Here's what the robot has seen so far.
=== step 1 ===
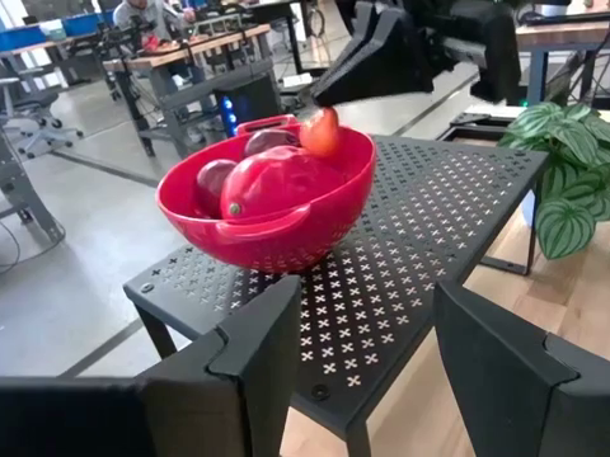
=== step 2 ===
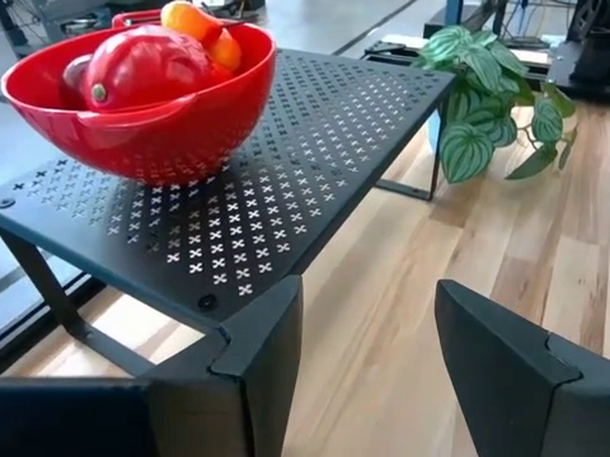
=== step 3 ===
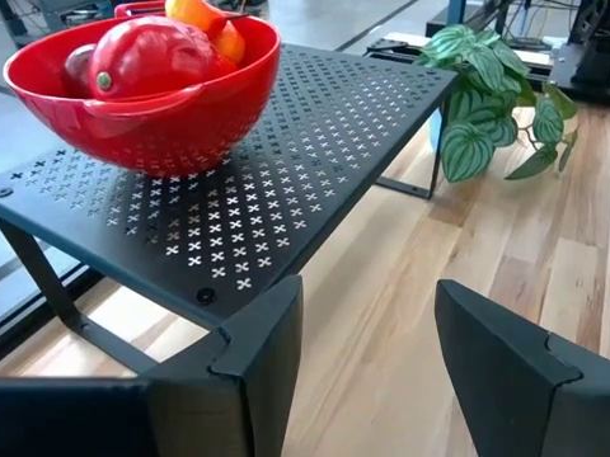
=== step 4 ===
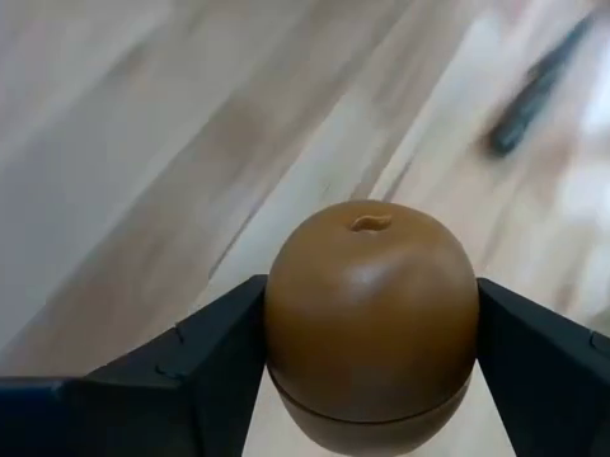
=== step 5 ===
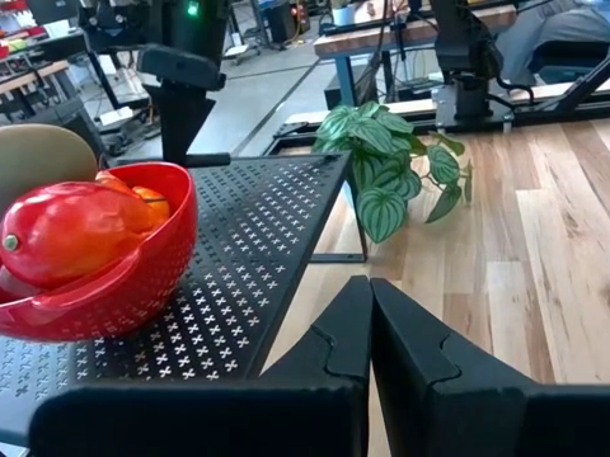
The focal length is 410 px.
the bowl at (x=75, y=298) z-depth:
0.188 m
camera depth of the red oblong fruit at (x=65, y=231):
0.201 m
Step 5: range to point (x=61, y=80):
3.963 m
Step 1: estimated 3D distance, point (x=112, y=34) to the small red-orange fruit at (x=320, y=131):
4.182 m
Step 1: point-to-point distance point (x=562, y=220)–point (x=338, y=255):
0.244 m
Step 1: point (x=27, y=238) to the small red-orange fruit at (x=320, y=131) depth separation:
2.663 m
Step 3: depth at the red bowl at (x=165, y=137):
0.211 m
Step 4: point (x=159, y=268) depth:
0.174 m
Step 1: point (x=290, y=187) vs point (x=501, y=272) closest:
Point (x=290, y=187)
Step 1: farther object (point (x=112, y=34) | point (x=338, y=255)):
Point (x=112, y=34)
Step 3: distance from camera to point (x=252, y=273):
0.204 m
